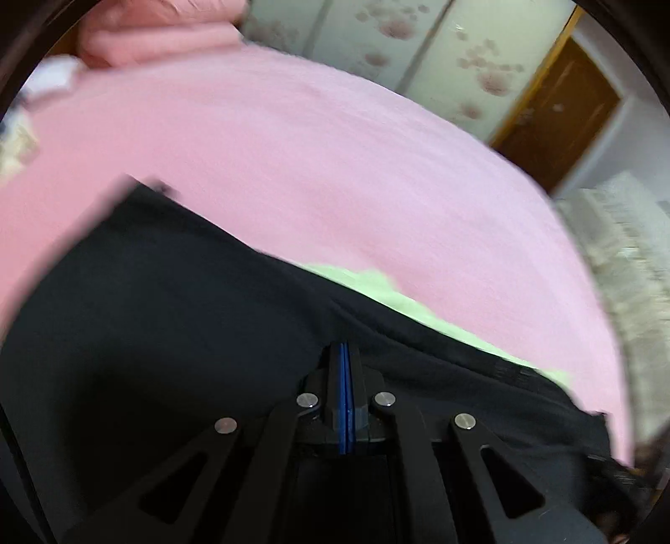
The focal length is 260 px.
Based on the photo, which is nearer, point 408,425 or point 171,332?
point 408,425

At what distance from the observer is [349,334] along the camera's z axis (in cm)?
13.6

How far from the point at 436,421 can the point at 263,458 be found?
56 mm

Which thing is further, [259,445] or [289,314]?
[289,314]

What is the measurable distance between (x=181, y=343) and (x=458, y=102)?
187.7 centimetres

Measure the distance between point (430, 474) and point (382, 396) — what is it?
38mm

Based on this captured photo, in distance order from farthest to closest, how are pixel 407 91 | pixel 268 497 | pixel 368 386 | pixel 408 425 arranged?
1. pixel 407 91
2. pixel 368 386
3. pixel 408 425
4. pixel 268 497

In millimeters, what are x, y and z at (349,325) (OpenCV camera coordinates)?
(8, 22, 137)

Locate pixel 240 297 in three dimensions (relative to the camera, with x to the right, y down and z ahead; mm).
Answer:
(-49, 6, 130)

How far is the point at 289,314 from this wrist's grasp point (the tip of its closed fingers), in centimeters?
3.0

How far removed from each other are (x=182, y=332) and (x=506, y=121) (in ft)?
6.55

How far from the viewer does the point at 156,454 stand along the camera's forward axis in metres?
0.08

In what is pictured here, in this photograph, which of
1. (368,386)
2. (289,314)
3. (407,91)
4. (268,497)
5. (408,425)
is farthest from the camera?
(407,91)

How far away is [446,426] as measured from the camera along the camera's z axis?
0.07 meters

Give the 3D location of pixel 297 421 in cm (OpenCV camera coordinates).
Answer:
(-1.1, 4.3, 7.3)

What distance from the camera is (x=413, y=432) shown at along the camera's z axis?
0.06 m

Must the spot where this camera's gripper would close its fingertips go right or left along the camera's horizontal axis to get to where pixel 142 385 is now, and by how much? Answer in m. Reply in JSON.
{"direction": "left", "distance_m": 0.090}

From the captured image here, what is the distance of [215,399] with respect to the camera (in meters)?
0.10

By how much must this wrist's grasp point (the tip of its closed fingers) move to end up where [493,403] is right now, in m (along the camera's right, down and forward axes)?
(0.111, 0.047, 0.010)

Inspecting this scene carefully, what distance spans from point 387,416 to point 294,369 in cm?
5.7

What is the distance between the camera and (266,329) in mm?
125

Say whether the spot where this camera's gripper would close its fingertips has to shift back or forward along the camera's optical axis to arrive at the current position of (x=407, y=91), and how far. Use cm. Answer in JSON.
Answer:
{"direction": "forward", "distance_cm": 115.2}

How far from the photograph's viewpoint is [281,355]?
120 millimetres

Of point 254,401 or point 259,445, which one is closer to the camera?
point 259,445

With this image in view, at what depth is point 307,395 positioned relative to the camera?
0.282 ft

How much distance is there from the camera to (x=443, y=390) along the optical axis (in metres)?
0.14

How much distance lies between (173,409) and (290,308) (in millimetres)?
80
